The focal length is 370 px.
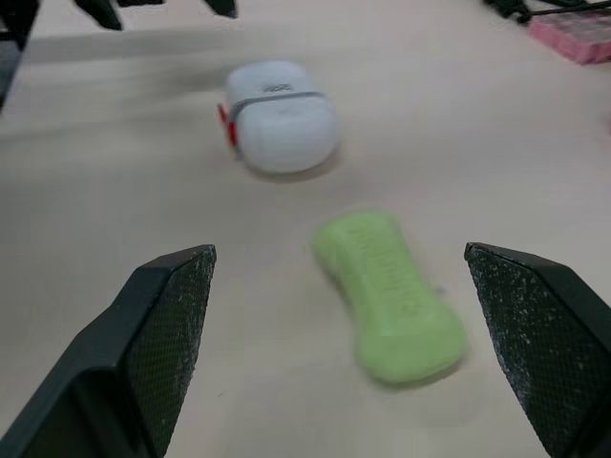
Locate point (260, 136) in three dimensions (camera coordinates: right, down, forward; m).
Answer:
(-0.030, -0.060, 0.241)

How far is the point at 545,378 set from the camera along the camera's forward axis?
7.0cm

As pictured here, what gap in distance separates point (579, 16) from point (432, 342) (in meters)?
0.49

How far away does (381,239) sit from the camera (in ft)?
0.63

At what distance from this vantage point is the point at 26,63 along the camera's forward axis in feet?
1.26

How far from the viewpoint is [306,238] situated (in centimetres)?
19.9

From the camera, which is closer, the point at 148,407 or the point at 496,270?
the point at 148,407

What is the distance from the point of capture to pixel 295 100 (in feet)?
0.84

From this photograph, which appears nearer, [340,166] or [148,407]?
[148,407]

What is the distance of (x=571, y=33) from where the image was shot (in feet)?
1.29

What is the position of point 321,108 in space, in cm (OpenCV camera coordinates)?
(1.0, -8.2, 25.1)

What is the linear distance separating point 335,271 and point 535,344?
113 millimetres

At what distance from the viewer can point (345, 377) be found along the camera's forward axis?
0.484 ft

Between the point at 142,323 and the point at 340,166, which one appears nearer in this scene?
the point at 142,323

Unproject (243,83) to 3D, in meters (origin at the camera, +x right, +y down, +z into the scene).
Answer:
(-0.047, -0.109, 0.278)

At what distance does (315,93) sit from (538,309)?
0.746 feet

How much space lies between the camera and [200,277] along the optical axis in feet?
0.30

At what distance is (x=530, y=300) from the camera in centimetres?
7.5

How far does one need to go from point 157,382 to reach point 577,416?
0.07 metres

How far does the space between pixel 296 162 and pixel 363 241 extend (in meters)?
0.08

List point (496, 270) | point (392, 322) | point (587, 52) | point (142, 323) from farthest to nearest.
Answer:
point (587, 52)
point (392, 322)
point (496, 270)
point (142, 323)

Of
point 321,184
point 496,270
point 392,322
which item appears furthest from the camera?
point 321,184

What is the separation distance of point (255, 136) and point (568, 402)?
215 millimetres
